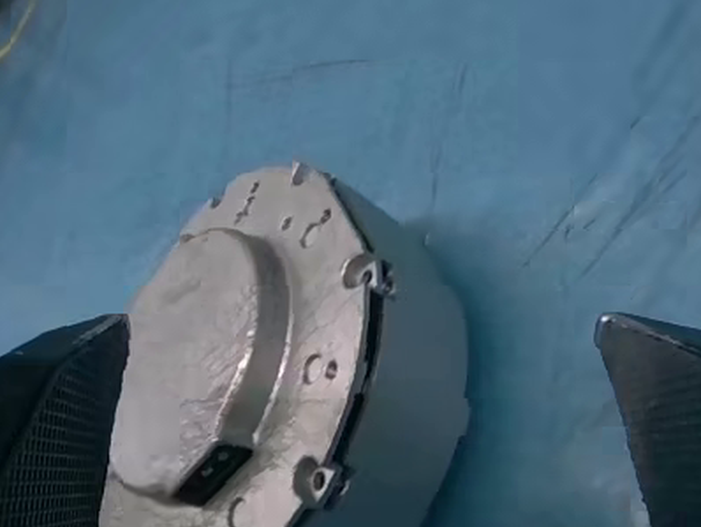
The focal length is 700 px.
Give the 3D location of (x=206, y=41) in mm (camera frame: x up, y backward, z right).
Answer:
(99, -303, -64)

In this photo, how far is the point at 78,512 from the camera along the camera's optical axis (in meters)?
0.078

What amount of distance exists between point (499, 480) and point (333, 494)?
0.036 m

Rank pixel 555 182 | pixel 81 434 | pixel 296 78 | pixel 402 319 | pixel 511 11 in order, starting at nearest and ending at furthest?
1. pixel 81 434
2. pixel 402 319
3. pixel 555 182
4. pixel 511 11
5. pixel 296 78

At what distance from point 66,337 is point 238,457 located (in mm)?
53

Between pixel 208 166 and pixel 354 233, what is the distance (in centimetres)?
14.4

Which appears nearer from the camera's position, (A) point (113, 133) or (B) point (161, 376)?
(B) point (161, 376)

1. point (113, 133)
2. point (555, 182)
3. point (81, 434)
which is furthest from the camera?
point (113, 133)

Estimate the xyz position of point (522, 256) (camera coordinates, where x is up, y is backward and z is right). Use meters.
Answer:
(0.002, -0.153, 0.037)

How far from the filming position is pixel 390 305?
12.4cm

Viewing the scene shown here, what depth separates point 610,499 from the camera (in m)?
0.121

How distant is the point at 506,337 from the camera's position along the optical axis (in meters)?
0.147

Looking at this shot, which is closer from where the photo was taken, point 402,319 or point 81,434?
point 81,434

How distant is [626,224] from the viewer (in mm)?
140

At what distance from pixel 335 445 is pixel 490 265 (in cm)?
6.1

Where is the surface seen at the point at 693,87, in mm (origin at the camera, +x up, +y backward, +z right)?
(35, -144, 68)

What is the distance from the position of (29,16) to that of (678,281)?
61.0cm

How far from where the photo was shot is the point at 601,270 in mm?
140

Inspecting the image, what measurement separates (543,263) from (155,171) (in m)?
0.186

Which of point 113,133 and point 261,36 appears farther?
point 113,133

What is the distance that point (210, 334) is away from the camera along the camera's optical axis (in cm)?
13.8

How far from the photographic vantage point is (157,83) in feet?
1.061

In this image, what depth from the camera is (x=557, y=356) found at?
138 mm
